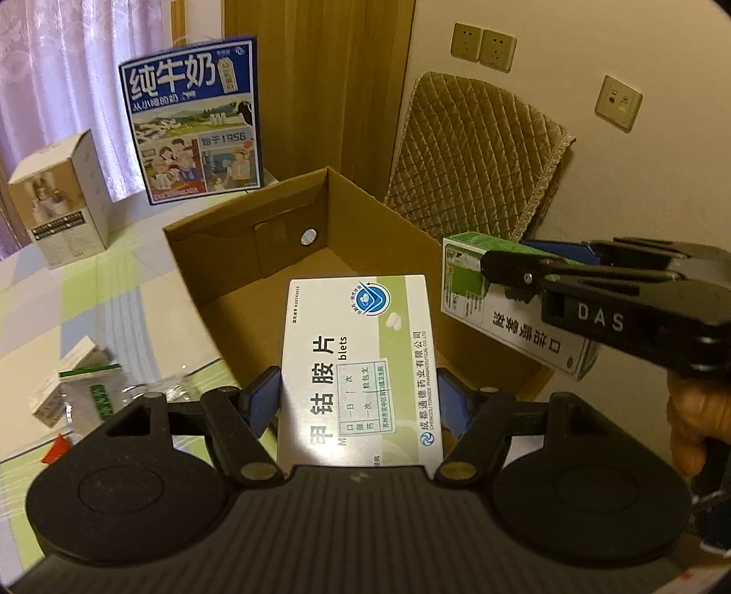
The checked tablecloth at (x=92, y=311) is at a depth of 14.6 inches.
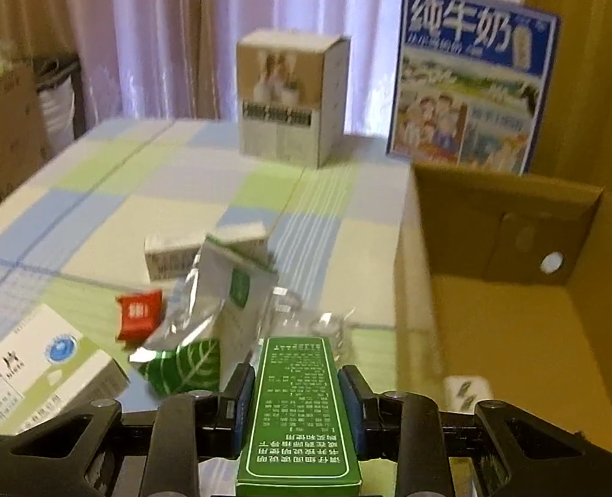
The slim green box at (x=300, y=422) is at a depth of 4.0 inches.
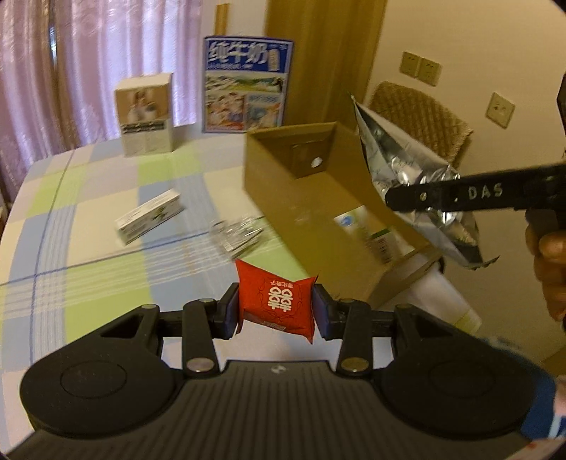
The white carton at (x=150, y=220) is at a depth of 16.2 inches.
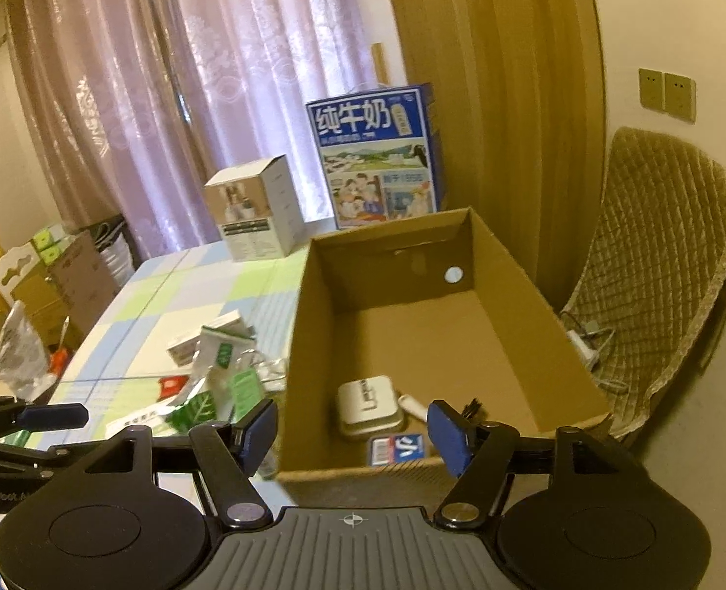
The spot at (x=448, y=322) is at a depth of 18.4 inches.
